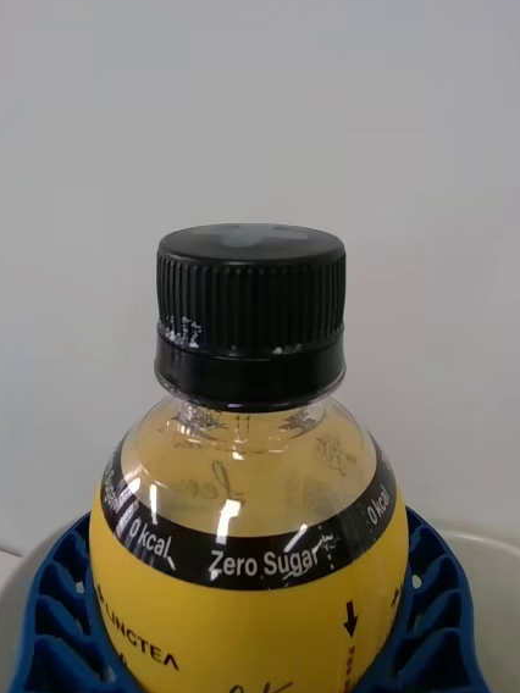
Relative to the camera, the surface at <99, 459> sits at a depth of 0.432 m.
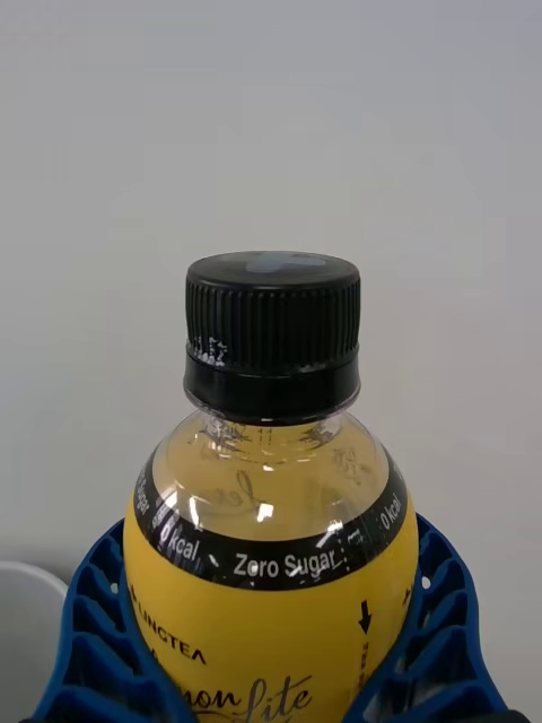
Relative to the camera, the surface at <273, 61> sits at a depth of 0.217 m.
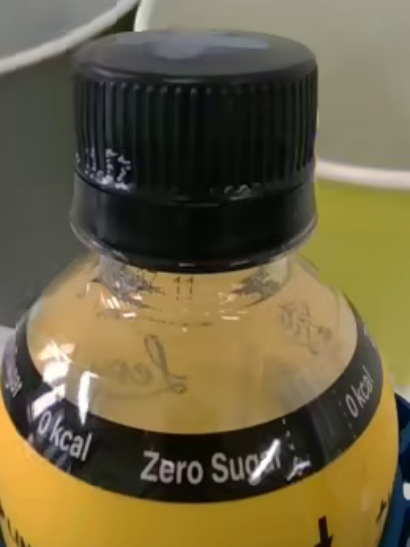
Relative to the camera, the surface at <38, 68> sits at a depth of 0.242 m.
